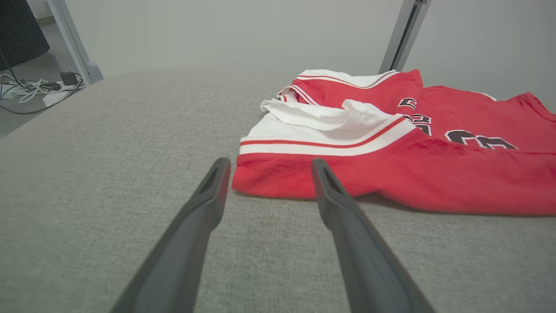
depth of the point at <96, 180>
0.173 meters
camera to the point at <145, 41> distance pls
0.684 meters
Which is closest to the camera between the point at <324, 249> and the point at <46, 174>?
The point at <324, 249>
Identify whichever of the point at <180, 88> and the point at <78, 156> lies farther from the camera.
The point at <180, 88>
